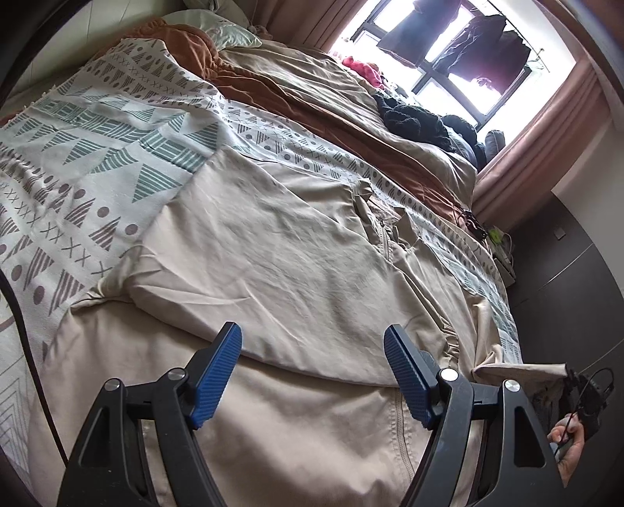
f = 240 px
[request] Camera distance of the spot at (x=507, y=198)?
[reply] It's about 1.167 meters away.
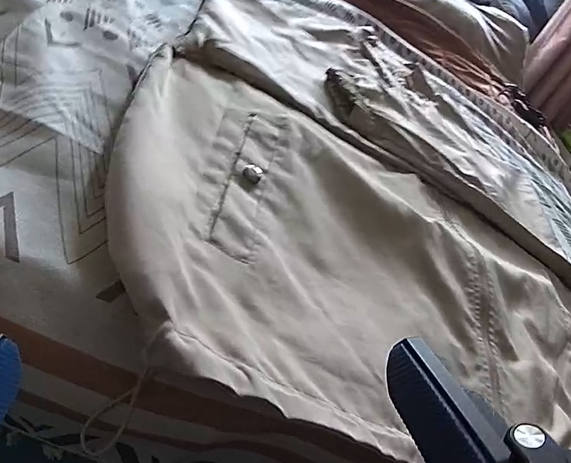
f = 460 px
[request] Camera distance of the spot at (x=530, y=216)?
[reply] It's about 0.690 meters away.
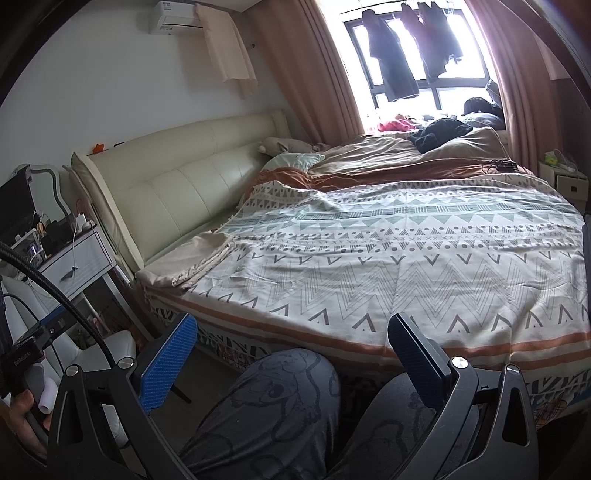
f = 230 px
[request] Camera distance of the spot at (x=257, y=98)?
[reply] It's about 1.830 meters away.
